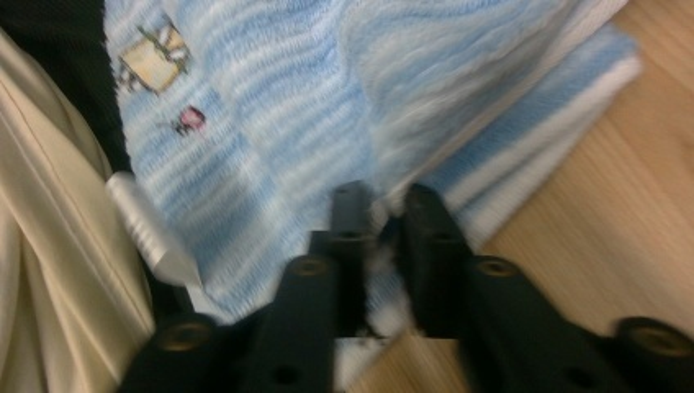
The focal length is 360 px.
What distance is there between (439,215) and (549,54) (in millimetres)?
53

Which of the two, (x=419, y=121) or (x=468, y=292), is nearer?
(x=468, y=292)

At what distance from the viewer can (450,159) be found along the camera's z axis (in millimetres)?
99

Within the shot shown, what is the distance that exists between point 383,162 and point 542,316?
0.06 metres

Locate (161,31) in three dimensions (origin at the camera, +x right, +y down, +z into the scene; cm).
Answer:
(-6.0, -5.4, 11.5)

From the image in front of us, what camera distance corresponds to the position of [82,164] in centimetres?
15.3

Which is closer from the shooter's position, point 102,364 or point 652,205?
point 652,205

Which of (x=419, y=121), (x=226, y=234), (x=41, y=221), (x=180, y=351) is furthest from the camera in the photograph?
(x=41, y=221)

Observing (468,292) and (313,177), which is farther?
(313,177)

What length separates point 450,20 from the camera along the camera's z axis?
0.315 ft

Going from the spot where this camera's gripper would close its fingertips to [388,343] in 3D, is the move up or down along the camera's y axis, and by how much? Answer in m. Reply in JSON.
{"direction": "down", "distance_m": 0.033}

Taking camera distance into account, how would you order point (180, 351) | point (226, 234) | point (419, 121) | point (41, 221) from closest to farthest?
point (180, 351), point (419, 121), point (226, 234), point (41, 221)

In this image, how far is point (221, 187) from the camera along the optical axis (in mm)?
112

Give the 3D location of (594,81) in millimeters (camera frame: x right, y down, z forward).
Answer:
(65, -30, 92)

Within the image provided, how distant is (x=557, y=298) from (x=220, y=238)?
106 millimetres

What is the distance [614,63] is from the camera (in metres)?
0.09

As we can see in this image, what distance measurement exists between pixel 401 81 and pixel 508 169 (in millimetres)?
37

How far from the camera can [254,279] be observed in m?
0.11

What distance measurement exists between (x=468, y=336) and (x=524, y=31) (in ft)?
0.24

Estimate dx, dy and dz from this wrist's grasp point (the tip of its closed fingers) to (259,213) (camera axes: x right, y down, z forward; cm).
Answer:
(-3.7, -0.3, 0.2)

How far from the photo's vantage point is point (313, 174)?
4.28 inches

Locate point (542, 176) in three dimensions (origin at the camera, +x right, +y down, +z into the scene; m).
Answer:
(0.053, -0.006, 0.095)

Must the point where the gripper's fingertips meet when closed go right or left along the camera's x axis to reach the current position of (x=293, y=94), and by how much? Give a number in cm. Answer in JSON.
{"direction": "left", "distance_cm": 2.5}

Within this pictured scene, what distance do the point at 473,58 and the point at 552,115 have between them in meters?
0.03

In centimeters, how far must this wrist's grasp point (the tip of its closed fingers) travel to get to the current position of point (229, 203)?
4.6

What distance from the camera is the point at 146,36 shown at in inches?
4.75

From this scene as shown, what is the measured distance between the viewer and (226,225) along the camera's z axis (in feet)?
0.38
